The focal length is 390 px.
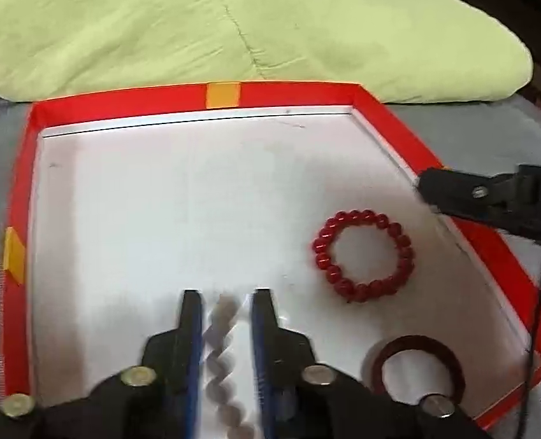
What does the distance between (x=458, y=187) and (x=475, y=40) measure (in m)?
0.33

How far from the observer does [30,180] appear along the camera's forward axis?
0.20m

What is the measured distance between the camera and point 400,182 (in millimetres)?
280

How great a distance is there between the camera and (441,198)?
17.7 centimetres

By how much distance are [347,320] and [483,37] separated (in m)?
0.40

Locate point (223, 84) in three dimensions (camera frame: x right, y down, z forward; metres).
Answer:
(-0.033, -0.100, 0.278)

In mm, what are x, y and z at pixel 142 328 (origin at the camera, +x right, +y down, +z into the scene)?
(-58, 51, 169)

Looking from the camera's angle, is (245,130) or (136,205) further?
(245,130)

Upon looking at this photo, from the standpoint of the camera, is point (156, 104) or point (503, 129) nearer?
point (156, 104)

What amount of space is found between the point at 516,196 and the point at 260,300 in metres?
0.11

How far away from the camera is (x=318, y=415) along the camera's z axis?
7.2 cm

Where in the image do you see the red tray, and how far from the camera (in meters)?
[17,210], 0.170 meters

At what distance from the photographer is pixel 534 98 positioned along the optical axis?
74.4cm

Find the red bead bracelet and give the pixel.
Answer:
(362,256)

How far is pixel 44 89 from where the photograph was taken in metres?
0.26

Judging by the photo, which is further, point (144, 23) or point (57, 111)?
point (144, 23)

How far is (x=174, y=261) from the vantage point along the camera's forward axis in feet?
0.65

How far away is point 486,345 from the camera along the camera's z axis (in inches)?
7.66

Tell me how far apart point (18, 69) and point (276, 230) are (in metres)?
0.23
